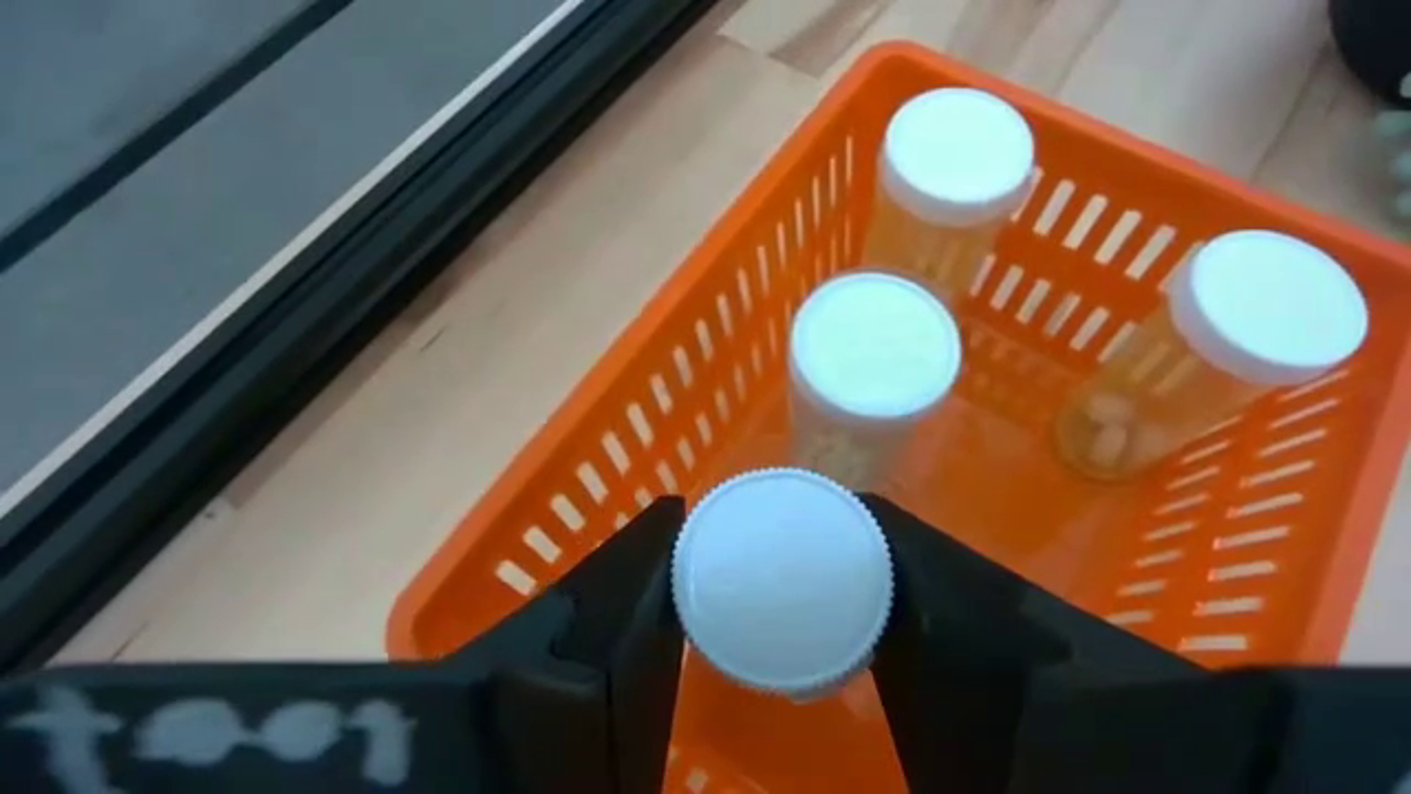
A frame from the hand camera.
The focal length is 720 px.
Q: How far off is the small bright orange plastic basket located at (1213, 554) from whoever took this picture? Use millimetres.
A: Estimated at 131 millimetres.
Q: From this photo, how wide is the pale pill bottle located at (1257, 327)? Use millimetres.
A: Around 25 millimetres across.
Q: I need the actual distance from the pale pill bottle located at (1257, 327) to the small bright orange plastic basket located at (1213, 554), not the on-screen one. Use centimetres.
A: Roughly 4.6 centimetres in a straight line.
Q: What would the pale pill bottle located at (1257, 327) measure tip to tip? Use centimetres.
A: I make the pale pill bottle located at (1257, 327) about 6.0 centimetres.
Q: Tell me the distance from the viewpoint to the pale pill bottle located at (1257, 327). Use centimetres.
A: About 11.0 centimetres.
